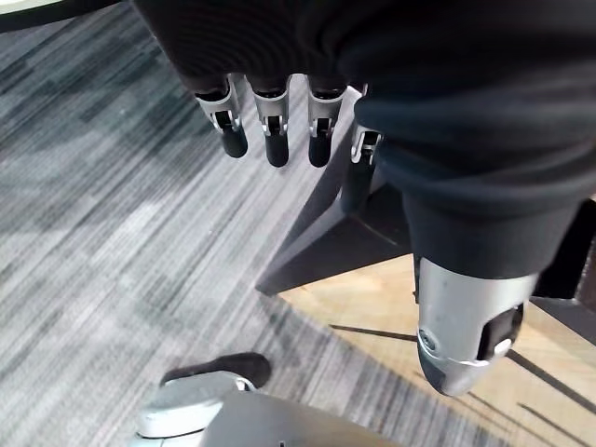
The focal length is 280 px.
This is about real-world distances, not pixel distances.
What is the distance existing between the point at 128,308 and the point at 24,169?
1.149ft

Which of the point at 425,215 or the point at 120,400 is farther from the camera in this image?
the point at 120,400

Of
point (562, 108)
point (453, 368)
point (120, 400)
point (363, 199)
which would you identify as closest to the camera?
point (562, 108)

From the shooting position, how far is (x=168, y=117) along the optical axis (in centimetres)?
66.5

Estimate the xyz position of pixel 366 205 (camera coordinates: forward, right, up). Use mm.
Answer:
(173, 37, 16)

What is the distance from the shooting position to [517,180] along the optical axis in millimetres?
57

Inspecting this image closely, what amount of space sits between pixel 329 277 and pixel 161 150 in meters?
0.521

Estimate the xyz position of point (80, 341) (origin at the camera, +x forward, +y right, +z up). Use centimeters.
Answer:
(50.0, -39.9, -19.3)

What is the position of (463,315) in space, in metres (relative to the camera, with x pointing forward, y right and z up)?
(0.085, 0.047, -0.025)

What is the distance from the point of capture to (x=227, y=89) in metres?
0.128

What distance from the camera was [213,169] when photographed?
0.656 meters

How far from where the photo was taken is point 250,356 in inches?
22.21

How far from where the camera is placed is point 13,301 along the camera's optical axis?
0.493 metres

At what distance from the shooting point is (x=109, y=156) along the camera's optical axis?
60.4 centimetres

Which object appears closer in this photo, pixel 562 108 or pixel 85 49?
pixel 562 108

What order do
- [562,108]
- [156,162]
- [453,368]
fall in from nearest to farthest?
[562,108] < [453,368] < [156,162]

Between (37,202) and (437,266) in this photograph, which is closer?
(437,266)

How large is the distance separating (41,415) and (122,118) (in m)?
0.587

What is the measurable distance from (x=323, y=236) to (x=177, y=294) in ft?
1.430

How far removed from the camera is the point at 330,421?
0.245 m

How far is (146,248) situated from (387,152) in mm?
605

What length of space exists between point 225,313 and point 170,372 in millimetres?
137

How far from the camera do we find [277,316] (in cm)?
60.2
